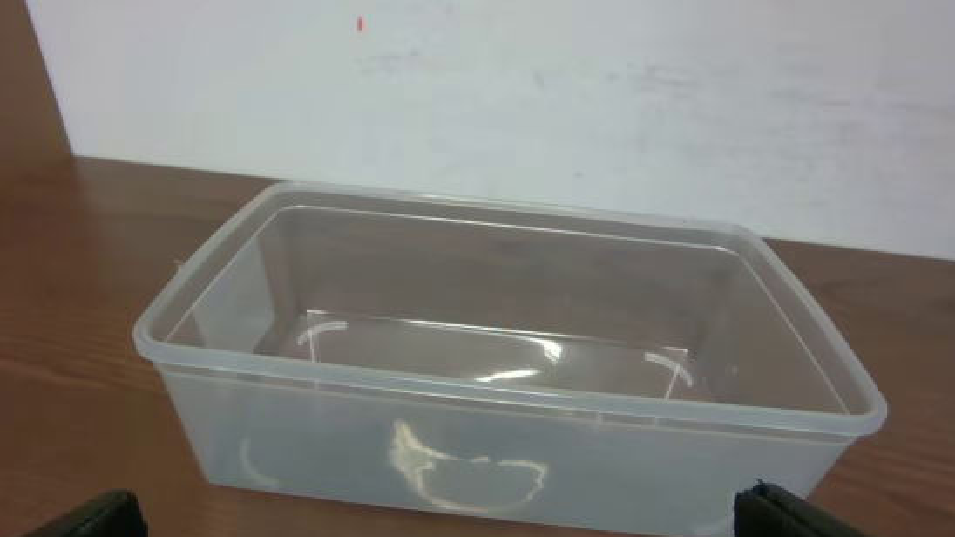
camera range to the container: 40.0cm.
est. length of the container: 31.2cm.
